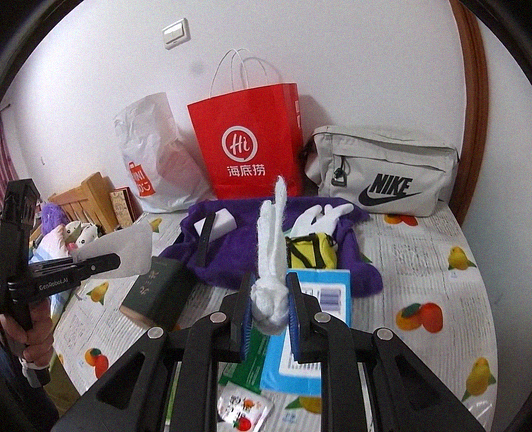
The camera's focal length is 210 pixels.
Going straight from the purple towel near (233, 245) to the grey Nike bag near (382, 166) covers 33.9 cm.
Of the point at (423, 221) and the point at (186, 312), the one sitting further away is the point at (423, 221).
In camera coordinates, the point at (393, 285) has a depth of 27.3 cm.
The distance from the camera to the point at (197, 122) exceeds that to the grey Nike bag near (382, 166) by 6.1 cm.
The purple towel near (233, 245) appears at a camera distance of 39.7 cm.
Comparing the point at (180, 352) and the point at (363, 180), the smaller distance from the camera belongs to the point at (180, 352).
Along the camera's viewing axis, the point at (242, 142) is 41.3 cm out.
